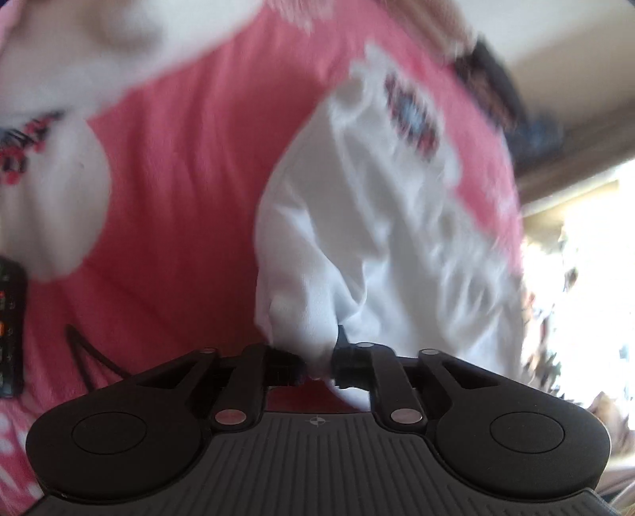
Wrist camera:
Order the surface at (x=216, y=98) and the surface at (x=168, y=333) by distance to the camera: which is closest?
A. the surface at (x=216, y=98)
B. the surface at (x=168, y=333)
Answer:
B
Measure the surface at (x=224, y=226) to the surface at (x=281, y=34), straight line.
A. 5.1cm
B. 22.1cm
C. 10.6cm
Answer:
B
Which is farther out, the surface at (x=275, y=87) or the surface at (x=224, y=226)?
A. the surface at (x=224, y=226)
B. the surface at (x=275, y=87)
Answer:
B
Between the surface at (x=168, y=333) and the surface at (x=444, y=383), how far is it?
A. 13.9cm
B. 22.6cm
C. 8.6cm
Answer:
A
